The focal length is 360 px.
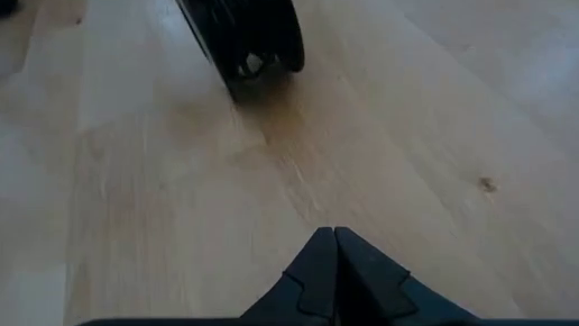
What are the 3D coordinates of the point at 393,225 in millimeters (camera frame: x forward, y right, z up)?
(114, 33, -20)

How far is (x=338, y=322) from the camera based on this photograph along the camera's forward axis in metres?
0.090

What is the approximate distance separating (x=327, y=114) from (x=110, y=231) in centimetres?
9.7

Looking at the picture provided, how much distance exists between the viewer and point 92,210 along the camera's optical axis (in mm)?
151

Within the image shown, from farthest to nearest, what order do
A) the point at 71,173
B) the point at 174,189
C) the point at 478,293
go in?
1. the point at 71,173
2. the point at 174,189
3. the point at 478,293

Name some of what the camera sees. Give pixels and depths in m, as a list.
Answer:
- spool [240,21]: 0.148 m

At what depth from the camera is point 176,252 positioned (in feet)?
0.420

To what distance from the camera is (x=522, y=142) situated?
120 millimetres

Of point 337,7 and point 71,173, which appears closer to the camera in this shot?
point 71,173

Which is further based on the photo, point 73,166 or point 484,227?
point 73,166

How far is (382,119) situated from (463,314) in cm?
9.4

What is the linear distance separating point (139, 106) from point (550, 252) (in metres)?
0.183

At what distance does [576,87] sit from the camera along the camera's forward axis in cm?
12.8

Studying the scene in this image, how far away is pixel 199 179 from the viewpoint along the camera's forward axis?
147 mm

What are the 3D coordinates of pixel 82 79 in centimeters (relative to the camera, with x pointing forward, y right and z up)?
(22.1, -12.3, 4.9)

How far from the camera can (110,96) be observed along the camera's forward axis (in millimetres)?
202

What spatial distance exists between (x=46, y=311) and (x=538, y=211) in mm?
164

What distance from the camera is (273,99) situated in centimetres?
16.6
